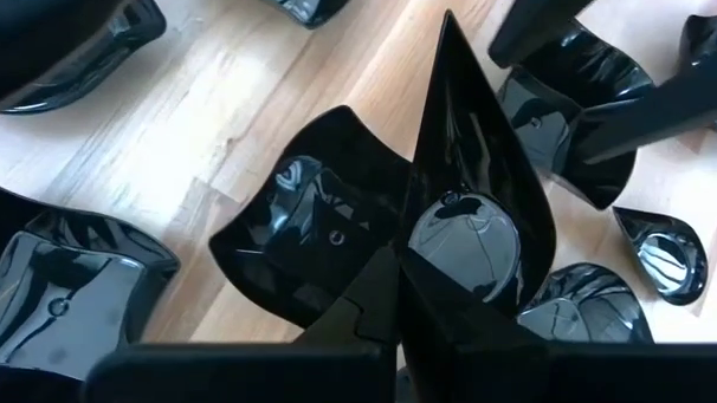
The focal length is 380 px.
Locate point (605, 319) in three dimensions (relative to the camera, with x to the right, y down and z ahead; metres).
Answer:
(0.129, 0.062, 0.198)

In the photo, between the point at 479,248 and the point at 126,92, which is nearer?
the point at 479,248

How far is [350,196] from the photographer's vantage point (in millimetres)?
175

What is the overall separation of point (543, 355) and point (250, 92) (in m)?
0.188

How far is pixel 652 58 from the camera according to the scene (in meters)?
0.260

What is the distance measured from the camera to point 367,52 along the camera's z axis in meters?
0.211

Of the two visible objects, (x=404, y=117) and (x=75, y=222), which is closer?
(x=75, y=222)

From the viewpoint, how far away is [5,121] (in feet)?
0.551

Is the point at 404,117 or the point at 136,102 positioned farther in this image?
the point at 404,117

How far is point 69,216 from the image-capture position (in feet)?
0.536

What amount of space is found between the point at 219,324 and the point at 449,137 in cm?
13.8

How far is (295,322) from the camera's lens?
0.517 feet

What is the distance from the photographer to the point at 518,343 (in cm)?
5.7

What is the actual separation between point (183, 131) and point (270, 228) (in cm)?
6.8

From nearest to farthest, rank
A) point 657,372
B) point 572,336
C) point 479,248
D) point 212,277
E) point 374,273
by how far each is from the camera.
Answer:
point 657,372
point 374,273
point 479,248
point 212,277
point 572,336

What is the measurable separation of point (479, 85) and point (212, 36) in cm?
15.0

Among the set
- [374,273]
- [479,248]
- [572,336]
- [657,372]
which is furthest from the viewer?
[572,336]

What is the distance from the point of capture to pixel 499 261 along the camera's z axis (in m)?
0.113

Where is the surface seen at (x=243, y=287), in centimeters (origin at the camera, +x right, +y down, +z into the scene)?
(-4.6, 3.4, 15.3)

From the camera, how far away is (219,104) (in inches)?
7.48

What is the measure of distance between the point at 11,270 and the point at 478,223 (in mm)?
185

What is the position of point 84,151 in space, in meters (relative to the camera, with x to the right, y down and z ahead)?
(-0.125, -0.023, 0.174)

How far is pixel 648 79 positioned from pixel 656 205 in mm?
88
